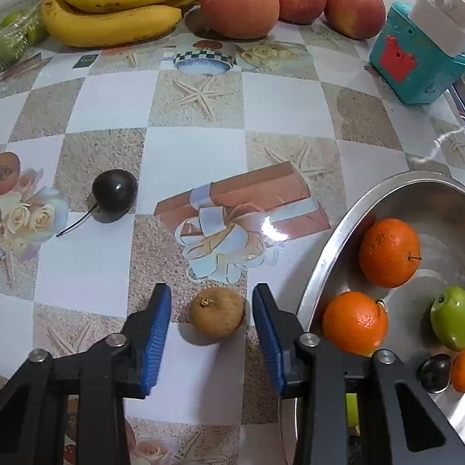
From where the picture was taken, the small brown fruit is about twelve centimetres away.
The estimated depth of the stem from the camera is fifteen centimetres.
